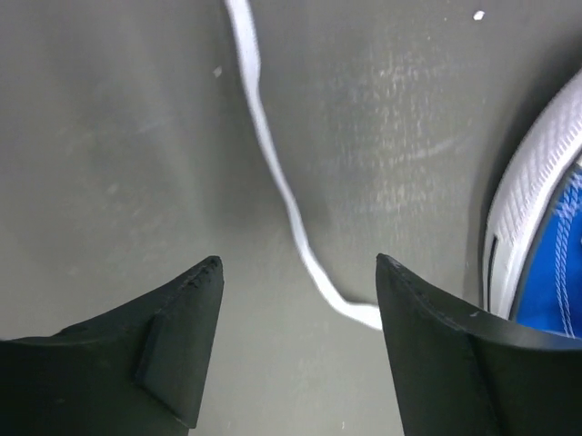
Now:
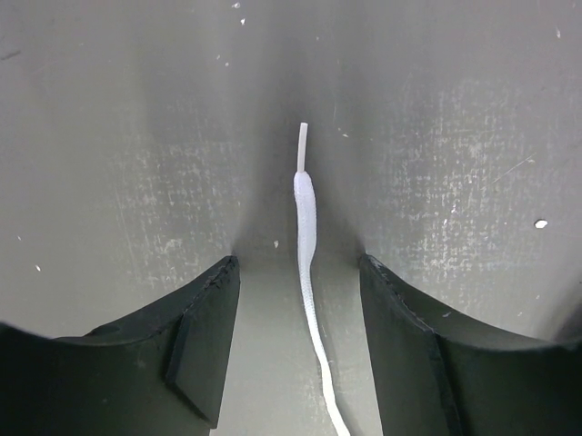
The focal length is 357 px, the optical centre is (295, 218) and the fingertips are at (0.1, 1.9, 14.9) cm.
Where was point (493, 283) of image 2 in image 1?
[441, 91]
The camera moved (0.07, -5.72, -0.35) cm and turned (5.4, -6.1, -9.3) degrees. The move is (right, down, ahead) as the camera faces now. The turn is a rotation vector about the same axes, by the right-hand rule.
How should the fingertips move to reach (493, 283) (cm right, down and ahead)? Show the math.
Match in image 1: (441, 91)
Lens distortion: small
Without the rotation = (441, 91) rotated by (-5.4, 6.1, 9.3) degrees = (500, 151)
Disparity in y = 151 - 283 = -132 px
Pixels from centre = 151 - 218 = -67 px
Depth = (focal length * move down - pixels from centre * move ahead) / disparity = (357 * (-5.72) - (-67) * (-0.35)) / (-132) = (-2042.04 - 23.45) / (-132) = -2065.49 / (-132) = 15.6 cm
Right of the camera = (x - centre x) * depth / focal length = (493 - 295) * 15.6 / 357 = 8.7 cm
Down from the camera = (y - centre y) * depth / focal length = (283 - 218) * 15.6 / 357 = 2.8 cm
Offset = (right, down, depth) - fingertips = (8.7, 2.8, 15.6) - (0.1, 1.9, 14.9) = (8.6, 0.9, 0.7) cm
If I closed now, would that point be between the fingertips? no
